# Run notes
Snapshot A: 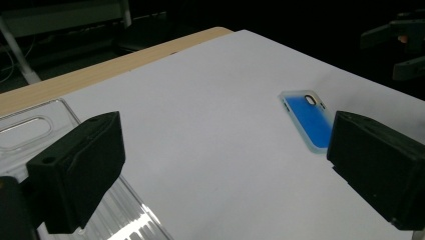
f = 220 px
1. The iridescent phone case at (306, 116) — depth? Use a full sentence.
By my estimate, the iridescent phone case at (306, 116) is 39.0 cm from the camera.
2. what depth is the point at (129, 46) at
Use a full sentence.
The picture puts the point at (129, 46) at a depth of 98.2 cm.
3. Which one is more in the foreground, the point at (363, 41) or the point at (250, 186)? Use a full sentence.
The nearer to the camera, of the point at (363, 41) and the point at (250, 186), is the point at (250, 186).
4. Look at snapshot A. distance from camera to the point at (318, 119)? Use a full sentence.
Along the camera's viewing axis, the point at (318, 119) is 38.7 cm out.
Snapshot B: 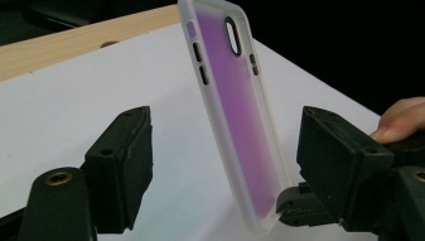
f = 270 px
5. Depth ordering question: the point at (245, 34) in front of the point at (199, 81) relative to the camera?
No
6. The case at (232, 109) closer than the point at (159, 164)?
Yes
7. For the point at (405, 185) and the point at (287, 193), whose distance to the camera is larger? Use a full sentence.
Of the point at (405, 185) and the point at (287, 193), the one sitting further away is the point at (287, 193).
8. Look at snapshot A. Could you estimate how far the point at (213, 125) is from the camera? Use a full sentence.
The distance from the camera to the point at (213, 125) is 35.4 cm.
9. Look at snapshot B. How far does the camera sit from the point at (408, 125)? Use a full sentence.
The picture puts the point at (408, 125) at a depth of 16.4 cm.
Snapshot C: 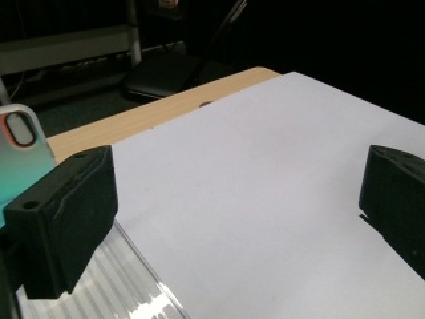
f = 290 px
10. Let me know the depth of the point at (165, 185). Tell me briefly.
The depth of the point at (165, 185) is 37.0 cm.
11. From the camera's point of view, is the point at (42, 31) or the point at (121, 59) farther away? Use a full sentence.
In this photo, of the point at (121, 59) and the point at (42, 31), the more distant one is the point at (121, 59).
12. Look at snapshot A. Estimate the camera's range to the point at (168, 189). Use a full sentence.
The z-distance from the camera to the point at (168, 189) is 26.6 cm.
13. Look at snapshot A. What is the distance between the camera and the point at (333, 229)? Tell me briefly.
The depth of the point at (333, 229) is 24.9 cm.
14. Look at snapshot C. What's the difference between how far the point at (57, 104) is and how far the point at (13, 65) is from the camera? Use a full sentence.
The point at (57, 104) sits deeper in the scene than the point at (13, 65), by 27.2 cm.
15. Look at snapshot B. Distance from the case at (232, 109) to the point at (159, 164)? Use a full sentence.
The case at (232, 109) lies at a distance from the point at (159, 164) of about 16.9 cm.
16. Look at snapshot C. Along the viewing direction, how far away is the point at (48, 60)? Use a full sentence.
The distance between the lens and the point at (48, 60) is 154.7 cm.
